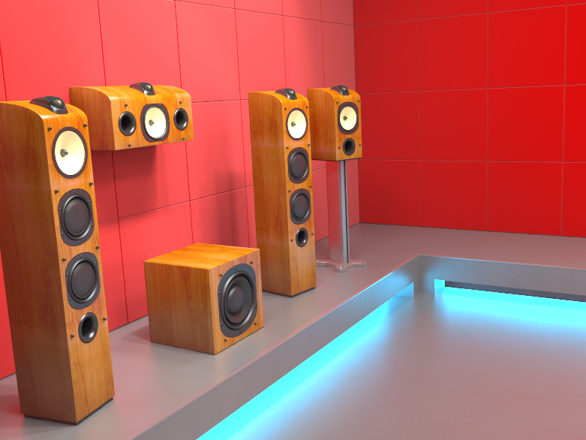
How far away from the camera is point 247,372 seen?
102 inches

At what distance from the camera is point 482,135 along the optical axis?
459cm

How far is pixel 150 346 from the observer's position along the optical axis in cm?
284

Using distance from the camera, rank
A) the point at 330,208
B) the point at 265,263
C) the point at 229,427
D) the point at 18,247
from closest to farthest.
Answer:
the point at 18,247, the point at 229,427, the point at 265,263, the point at 330,208

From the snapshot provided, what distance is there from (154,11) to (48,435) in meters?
1.96

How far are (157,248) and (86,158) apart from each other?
3.76 ft

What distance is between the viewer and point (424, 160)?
4851 mm

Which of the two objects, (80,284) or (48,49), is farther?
(48,49)

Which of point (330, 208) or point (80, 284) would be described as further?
point (330, 208)

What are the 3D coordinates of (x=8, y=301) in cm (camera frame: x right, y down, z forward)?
(-92, 26, 218)

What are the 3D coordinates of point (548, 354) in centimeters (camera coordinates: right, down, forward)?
(121, 64, 315)

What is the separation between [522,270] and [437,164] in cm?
123

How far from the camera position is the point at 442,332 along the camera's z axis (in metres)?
3.51

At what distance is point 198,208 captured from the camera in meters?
3.52

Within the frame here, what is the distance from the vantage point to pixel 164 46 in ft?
10.6

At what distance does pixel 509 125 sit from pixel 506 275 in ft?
3.80

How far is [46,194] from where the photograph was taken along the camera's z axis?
204 centimetres

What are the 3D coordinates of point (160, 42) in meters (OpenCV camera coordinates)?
(-0.64, -0.85, 3.20)

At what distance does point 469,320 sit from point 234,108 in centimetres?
176

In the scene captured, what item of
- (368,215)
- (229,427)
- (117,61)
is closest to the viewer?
(229,427)

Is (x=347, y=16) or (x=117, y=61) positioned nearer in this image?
(x=117, y=61)

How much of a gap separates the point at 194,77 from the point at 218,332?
1401mm

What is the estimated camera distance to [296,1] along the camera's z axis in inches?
167
